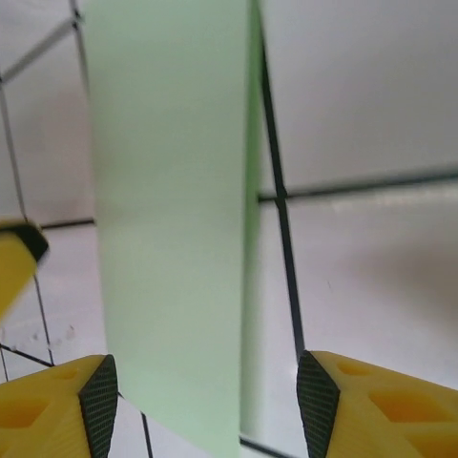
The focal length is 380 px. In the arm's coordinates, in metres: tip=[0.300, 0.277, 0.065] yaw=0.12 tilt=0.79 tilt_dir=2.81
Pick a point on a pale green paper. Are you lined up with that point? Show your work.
Pale green paper: pixel (168, 61)
Where the gripper would land if it went straight down: (303, 316)
Gap right in the picture ≈ -0.057 m
Gap up in the picture ≈ 0.094 m
Picture right, in the arm's axes = (cos(yaw), sin(yaw)) = (cos(0.12), sin(0.12)) = (0.993, 0.120)
Picture up, in the arm's axes = (-sin(yaw), cos(yaw)) = (-0.120, 0.993)
Move = gap right × picture right + gap up × picture up = -0.057 × (0.993, 0.120) + 0.094 × (-0.120, 0.993) = (-0.068, 0.087) m
Goal = tip + move = (0.300, 0.277) + (-0.068, 0.087) = (0.232, 0.364) m
Length of the move = √((-0.068)² + 0.087²) = 0.110 m
Lined up (within 0.02 m)? 0.110 ≥ 0.02, so no
